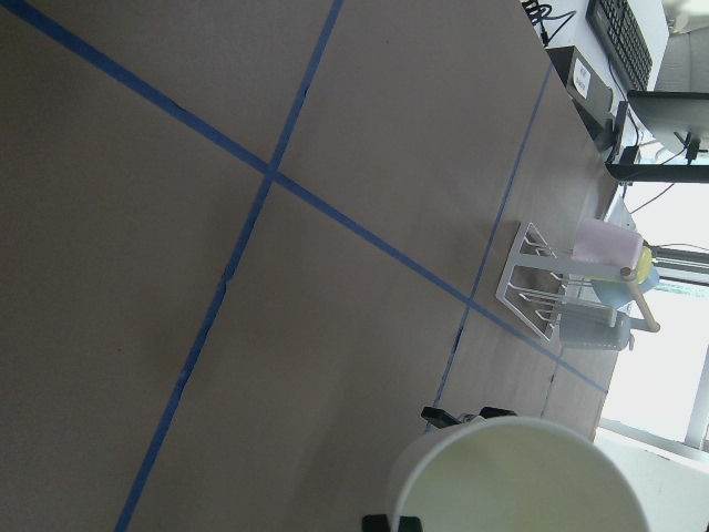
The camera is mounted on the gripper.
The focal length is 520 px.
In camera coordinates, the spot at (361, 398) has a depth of 23 inches.
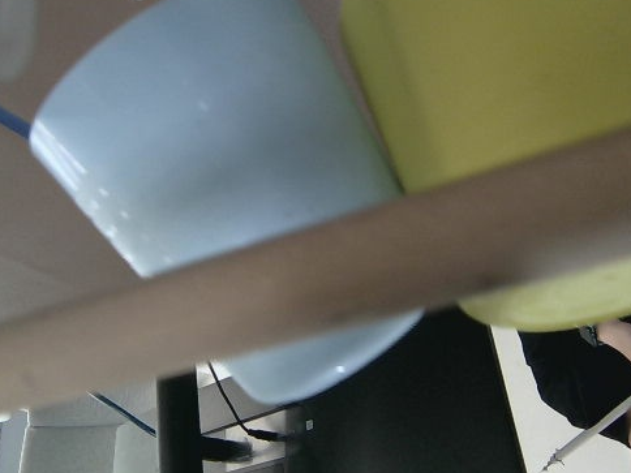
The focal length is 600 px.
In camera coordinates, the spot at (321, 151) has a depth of 5 inches.
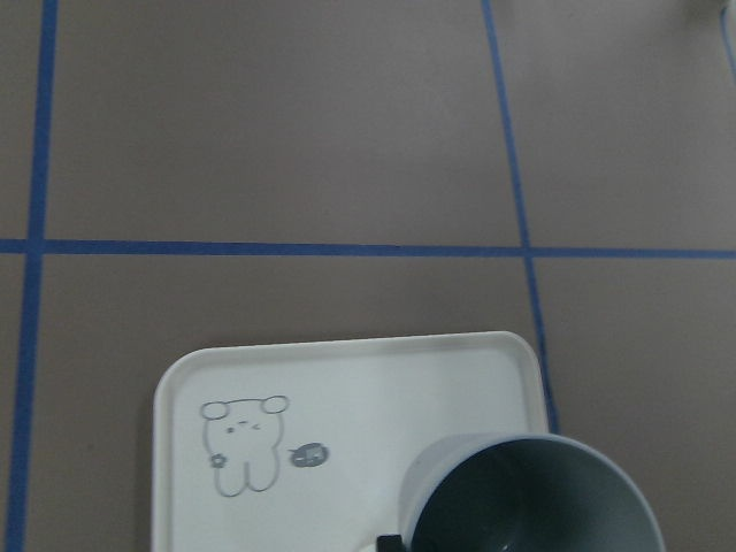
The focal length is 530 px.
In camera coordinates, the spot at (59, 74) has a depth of 15 inches.
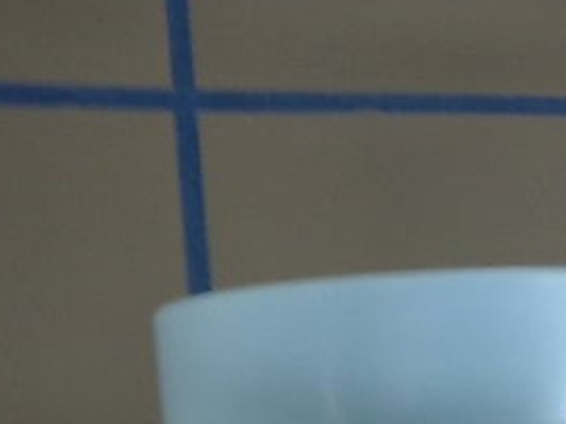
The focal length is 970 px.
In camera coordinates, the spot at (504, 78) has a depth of 18 inches.
